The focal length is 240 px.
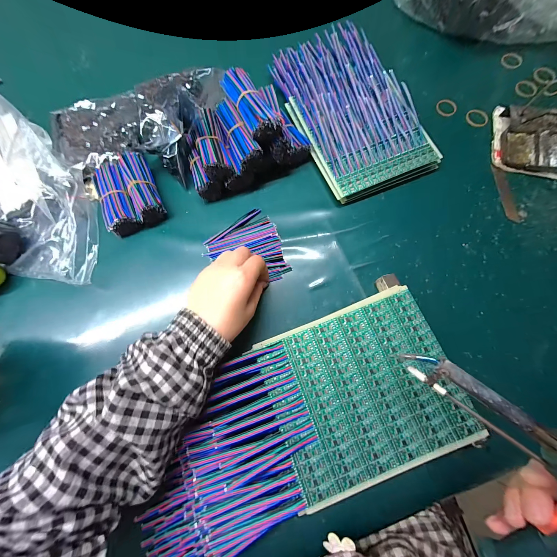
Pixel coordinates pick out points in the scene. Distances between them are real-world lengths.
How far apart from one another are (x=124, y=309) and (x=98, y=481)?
36.8 cm

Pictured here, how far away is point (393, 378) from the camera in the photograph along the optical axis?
25.5 cm

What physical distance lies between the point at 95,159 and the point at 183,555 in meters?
0.513

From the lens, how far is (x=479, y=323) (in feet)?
1.013

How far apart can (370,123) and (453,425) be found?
409mm

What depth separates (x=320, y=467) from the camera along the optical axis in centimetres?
23.5

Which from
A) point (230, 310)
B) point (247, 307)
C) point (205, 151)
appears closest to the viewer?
point (230, 310)

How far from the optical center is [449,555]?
9.59 inches

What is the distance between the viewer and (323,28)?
403 mm

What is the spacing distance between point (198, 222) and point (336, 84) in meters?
0.306

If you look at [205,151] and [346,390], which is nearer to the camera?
[346,390]

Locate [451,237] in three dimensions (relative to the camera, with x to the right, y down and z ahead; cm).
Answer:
(25.1, -5.9, 34.2)

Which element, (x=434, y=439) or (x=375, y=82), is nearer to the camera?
(x=434, y=439)

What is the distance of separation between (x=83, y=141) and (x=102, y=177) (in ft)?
0.300

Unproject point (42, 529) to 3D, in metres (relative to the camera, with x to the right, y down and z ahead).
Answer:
(-0.161, 0.171, 0.161)

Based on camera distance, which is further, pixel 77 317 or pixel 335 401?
pixel 77 317

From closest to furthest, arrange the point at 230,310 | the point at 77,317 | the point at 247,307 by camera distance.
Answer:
1. the point at 230,310
2. the point at 247,307
3. the point at 77,317

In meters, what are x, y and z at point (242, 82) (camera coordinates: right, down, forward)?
(-0.047, -0.256, 0.309)

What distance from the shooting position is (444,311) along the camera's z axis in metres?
0.315

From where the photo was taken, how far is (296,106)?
0.380 meters

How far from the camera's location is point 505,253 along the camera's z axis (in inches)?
13.06

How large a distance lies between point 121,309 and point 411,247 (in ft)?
1.796

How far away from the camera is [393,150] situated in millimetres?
355
